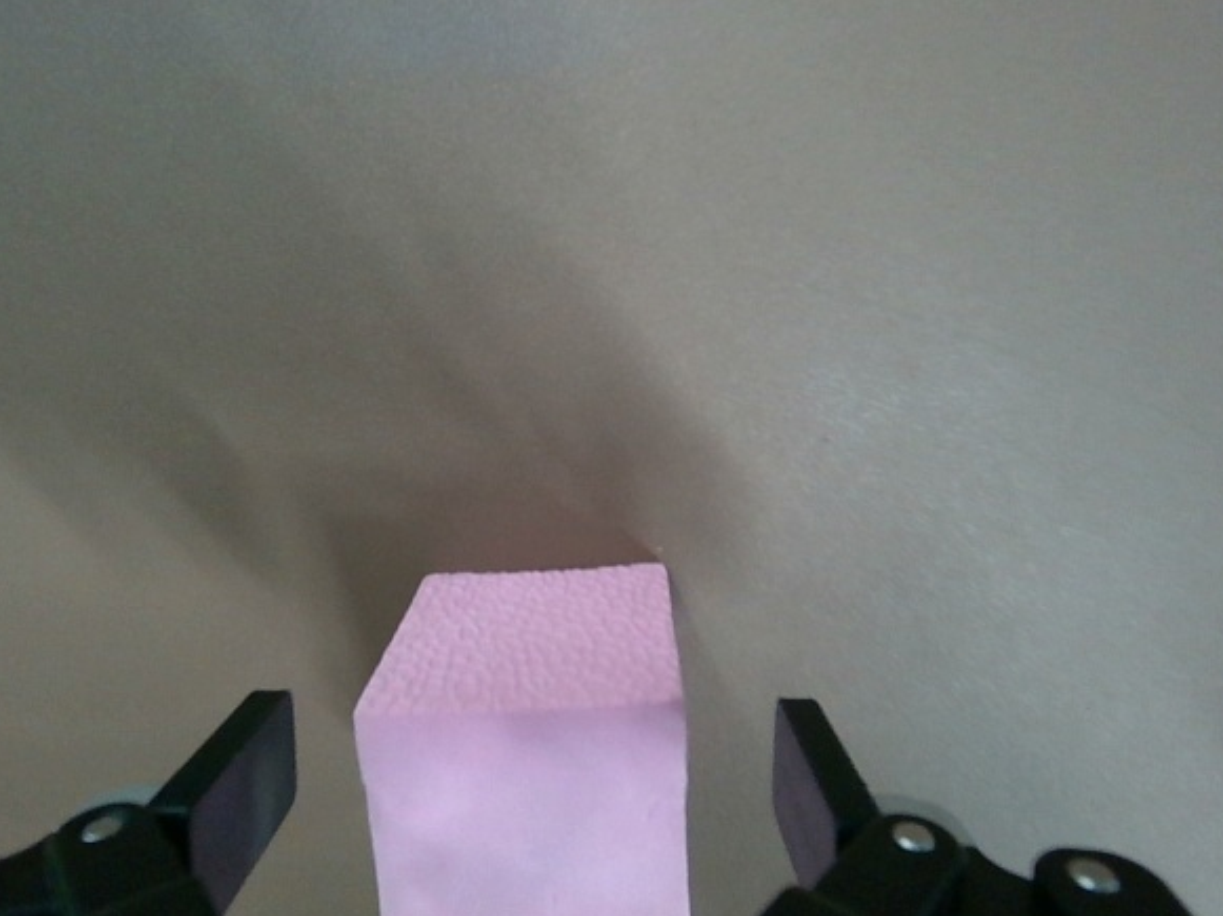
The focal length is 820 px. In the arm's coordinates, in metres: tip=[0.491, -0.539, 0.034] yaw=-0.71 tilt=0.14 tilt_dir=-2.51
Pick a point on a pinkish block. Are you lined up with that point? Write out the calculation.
Pinkish block: pixel (523, 704)
Spot straight below the gripper: (536, 738)
Offset right in the image: about 0.001 m
Offset up in the image: about 0.022 m
Image right, in the arm's axes = (cos(yaw), sin(yaw)) = (cos(-0.71), sin(-0.71)) = (0.758, -0.652)
Image up, in the arm's axes = (-sin(yaw), cos(yaw)) = (0.652, 0.758)
Move = offset right * image right + offset up * image up = 0.001 * (0.758, -0.652) + 0.022 * (0.652, 0.758) = (0.015, 0.016) m
Goal = tip + move = (0.491, -0.539) + (0.015, 0.016) = (0.506, -0.523) m
Distance to move = sqrt(0.015^2 + 0.016^2) = 0.022 m
Lined up (within 0.02 m)? 0.022 >= 0.02, so no
